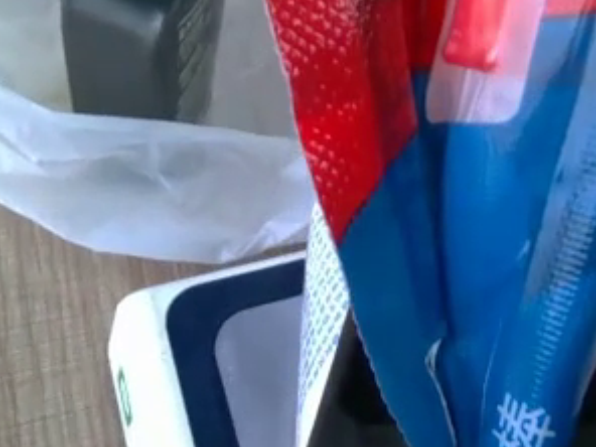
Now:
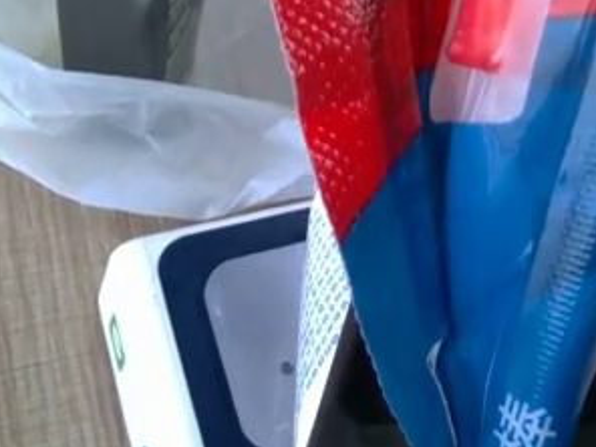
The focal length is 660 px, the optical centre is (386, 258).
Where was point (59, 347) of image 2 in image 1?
[66, 399]
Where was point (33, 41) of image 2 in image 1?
[44, 82]
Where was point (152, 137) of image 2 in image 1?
[164, 178]
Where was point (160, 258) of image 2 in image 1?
[169, 308]
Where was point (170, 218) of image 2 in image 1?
[184, 263]
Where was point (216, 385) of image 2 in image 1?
out of view
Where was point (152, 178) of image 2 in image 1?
[164, 220]
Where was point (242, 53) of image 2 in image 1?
[260, 86]
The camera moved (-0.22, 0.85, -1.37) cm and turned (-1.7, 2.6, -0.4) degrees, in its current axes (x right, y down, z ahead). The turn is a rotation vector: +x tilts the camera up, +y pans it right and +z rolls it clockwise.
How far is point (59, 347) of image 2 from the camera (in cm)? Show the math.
Match in image 1: (66, 399)
Lens distortion: small
Without the rotation = (66, 399) rotated by (1.7, -2.6, 0.4) degrees = (29, 379)
Shift in y = 379 - 347 = 32 px
Pixels from centre = 379 - 258 = 121 px
Depth = (focal length * move down - pixels from centre * move ahead) / shift = (660 * 0.85 - 121 * (-1.37)) / 32 = (561 - (-165.77)) / 32 = 726.77 / 32 = 22.7 cm
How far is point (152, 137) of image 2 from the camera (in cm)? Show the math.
Match in image 1: (164, 178)
Lens distortion: small
Without the rotation = (164, 178) rotated by (1.7, -2.6, 0.4) degrees = (130, 155)
Shift in x = 130 - 152 = -22 px
Pixels from centre = 130 - 386 = -256 px
Depth = (focal length * move right - pixels from centre * move ahead) / shift = (660 * (-0.22) - (-256) * (-1.37)) / (-22) = (-145.2 - 350.72) / (-22) = -495.92 / (-22) = 22.5 cm
